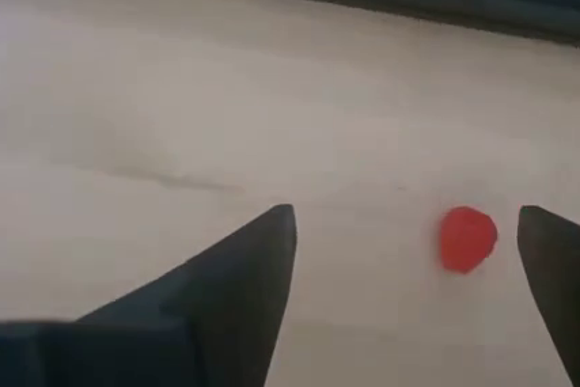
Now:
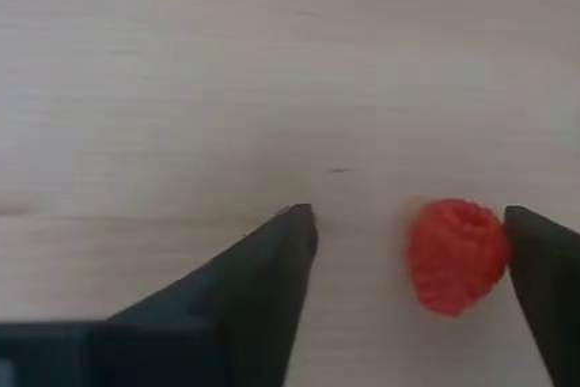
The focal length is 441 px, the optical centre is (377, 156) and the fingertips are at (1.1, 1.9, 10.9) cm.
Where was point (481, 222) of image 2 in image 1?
[482, 220]
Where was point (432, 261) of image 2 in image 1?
[451, 240]
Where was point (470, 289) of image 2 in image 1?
[475, 258]
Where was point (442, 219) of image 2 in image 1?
[459, 217]
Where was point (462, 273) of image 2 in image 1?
[470, 249]
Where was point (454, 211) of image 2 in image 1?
[466, 213]
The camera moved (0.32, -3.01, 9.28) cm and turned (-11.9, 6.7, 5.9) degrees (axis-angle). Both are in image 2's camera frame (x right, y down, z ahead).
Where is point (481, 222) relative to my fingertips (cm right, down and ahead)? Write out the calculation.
Same point in image 1: (482, 220)
Lens distortion: small
Corrected for the turn = (482, 220) rotated by (11.9, -6.7, -5.9) degrees = (429, 119)
Disparity in y = 119 - 222 = -103 px
Pixels from centre = 119 - 156 = -37 px
Depth = (focal length * move down - pixels from centre * move ahead) / disparity = (441 * (-3.01) - (-37) * 9.28) / (-103) = (-1327.41 - (-343.36)) / (-103) = -984.05 / (-103) = 9.6 cm
Right of the camera = (x - centre x) * depth / focal length = (481 - 377) * 9.6 / 441 = 2.3 cm
Down from the camera = (y - centre y) * depth / focal length = (222 - 156) * 9.6 / 441 = 1.4 cm
Offset = (right, down, depth) - fingertips = (2.3, 1.4, 9.6) - (1.1, 1.9, 10.9) = (1.2, -0.5, -1.3) cm
Between the fingers? yes
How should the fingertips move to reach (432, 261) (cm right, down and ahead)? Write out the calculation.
Same point in image 1: (451, 240)
Lens distortion: small
Corrected for the turn = (451, 240) rotated by (11.9, -6.7, -5.9) degrees = (401, 142)
Disparity in y = 142 - 261 = -119 px
Pixels from centre = 142 - 156 = -14 px
Depth = (focal length * move down - pixels from centre * move ahead) / disparity = (441 * (-3.01) - (-14) * 9.28) / (-119) = (-1327.41 - (-129.92)) / (-119) = -1197.49 / (-119) = 10.1 cm
Right of the camera = (x - centre x) * depth / focal length = (432 - 377) * 10.1 / 441 = 1.3 cm
Down from the camera = (y - centre y) * depth / focal length = (261 - 156) * 10.1 / 441 = 2.4 cm
Offset = (right, down, depth) - fingertips = (1.3, 2.4, 10.1) - (1.1, 1.9, 10.9) = (0.2, 0.5, -0.8) cm
Between the fingers? yes
